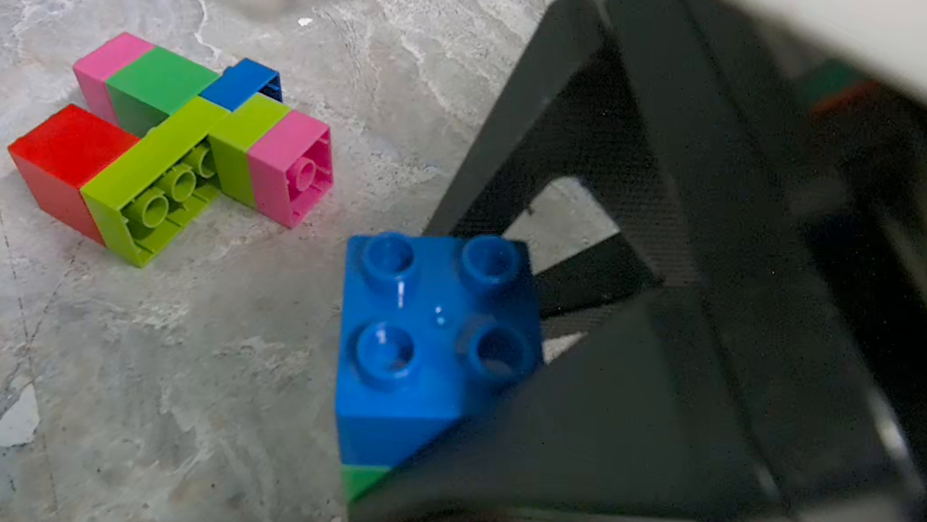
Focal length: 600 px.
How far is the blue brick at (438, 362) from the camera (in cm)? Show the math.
Real span ≈ 3.0 cm
Edge pixels: (437, 435), (441, 237)
Apparent span = sqrt((441 - 437)^2 + (435 - 237)^2) = 198 px
Distance = focal length * real span / apparent span = 600 * 3.0 / 198 = 9.1 cm
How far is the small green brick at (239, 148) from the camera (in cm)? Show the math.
Real span ≈ 4.3 cm
Edge pixels: (224, 192), (260, 94)
Apparent span = sqrt((260 - 224)^2 + (192 - 94)^2) = 104 px
Distance = focal length * real span / apparent span = 600 * 4.3 / 104 = 24.8 cm
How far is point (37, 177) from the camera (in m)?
0.241
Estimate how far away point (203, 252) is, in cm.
25.0
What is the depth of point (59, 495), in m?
0.190
